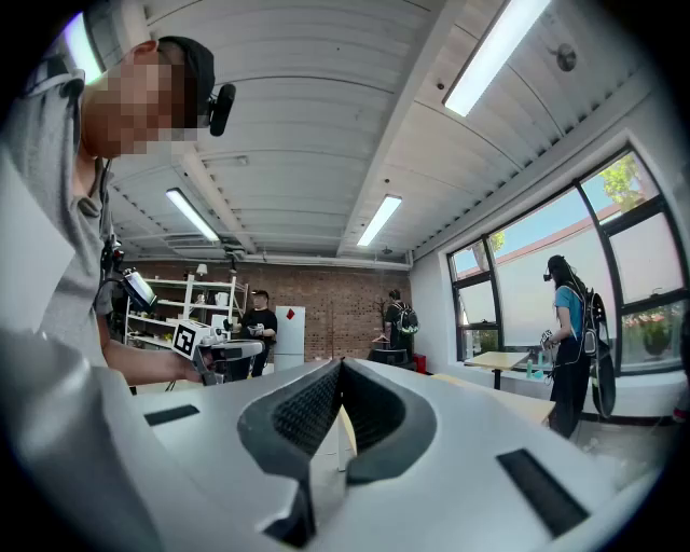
From the camera's point of view, which is nearer: the surface at <446, 361> or the surface at <372, 318>?
The surface at <446, 361>
How far into the scene is the surface at <402, 136>, counting from the camera? A rough figure will do.
3 ft
depth check: the surface at <281, 268> vs the surface at <258, 198>, which is farther
The surface at <281, 268>
Which is nearer to us in this shot, the surface at <460, 333> or the surface at <381, 258>?
The surface at <460, 333>
